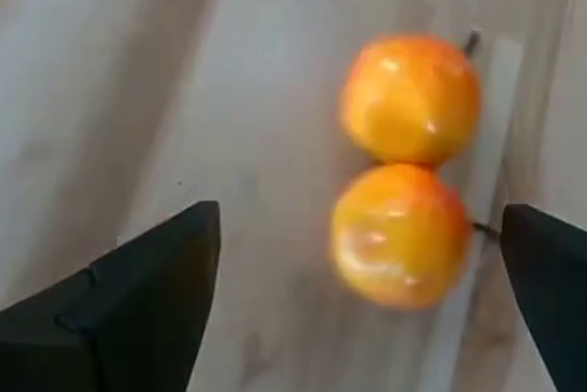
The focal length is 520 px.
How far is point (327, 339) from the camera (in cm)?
12.7
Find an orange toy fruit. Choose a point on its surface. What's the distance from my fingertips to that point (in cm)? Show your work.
Where the fingertips would meet: pixel (361, 235), depth ~ 11.0 cm
Orange toy fruit: pixel (400, 222), depth ~ 10.8 cm
Forward = object depth - fingertip depth = 10.8 - 11.0 = -0.2 cm
Right of the fingertips ~ 0.8 cm
Down from the fingertips ~ -0.3 cm
Distance = sqrt(forward**2 + right**2 + down**2) = sqrt((-0.2)**2 + 0.8**2 + (-0.3)**2) = 0.9 cm
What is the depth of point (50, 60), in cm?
12.2
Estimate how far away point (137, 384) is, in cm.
7.1
